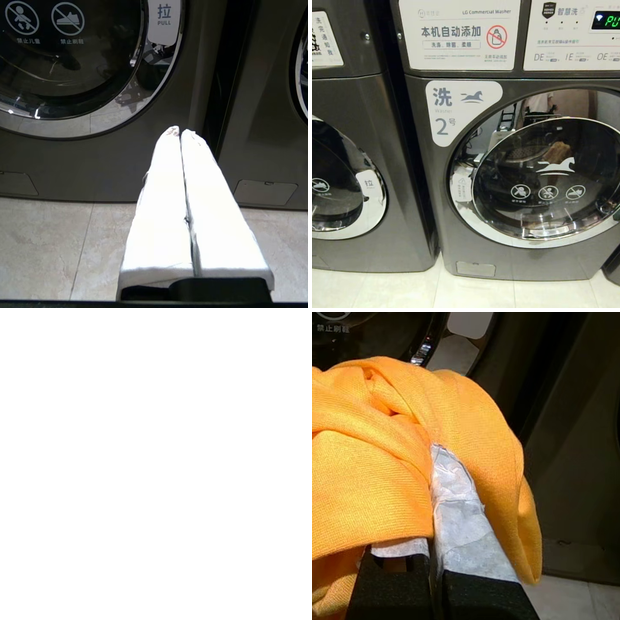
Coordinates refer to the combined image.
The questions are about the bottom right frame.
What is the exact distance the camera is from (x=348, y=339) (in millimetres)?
438

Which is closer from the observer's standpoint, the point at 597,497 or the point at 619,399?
the point at 619,399

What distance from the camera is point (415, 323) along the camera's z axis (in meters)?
0.43

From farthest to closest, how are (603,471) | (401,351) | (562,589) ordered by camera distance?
(562,589) → (603,471) → (401,351)

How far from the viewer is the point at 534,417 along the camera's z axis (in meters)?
0.58

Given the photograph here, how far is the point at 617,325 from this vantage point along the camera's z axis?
17.92 inches

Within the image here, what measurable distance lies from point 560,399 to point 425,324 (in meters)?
0.21

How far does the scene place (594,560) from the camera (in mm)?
801

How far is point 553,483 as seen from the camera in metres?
0.64

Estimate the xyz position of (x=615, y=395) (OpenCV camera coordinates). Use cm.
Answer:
(18.4, -8.9, 51.3)

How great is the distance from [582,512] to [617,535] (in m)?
0.10

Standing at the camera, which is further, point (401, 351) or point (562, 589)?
point (562, 589)

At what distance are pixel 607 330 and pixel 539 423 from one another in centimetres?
15.4

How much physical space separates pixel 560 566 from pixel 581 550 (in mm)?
69

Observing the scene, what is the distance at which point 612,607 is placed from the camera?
0.85 metres

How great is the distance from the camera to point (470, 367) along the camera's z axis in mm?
482

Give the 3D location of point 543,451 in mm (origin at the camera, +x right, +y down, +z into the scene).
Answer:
(114, -22, 601)

